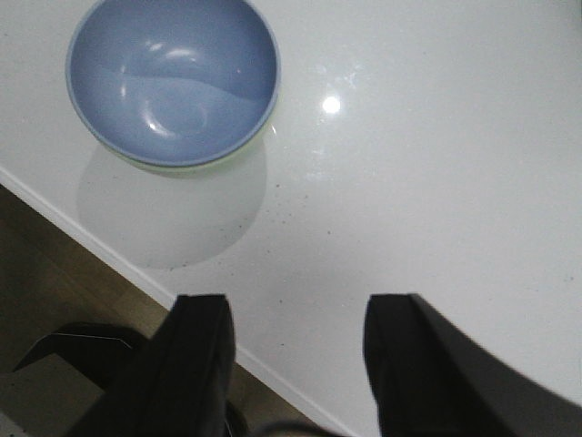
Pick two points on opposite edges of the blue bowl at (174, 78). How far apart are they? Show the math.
Actual size ≈ 13.2 cm
Opposite edges: (67, 83), (275, 83)
Size in pixels = 275 - 67 = 208 px
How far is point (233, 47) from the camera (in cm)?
33.8
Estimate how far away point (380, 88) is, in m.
0.377
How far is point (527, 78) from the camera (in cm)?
38.6
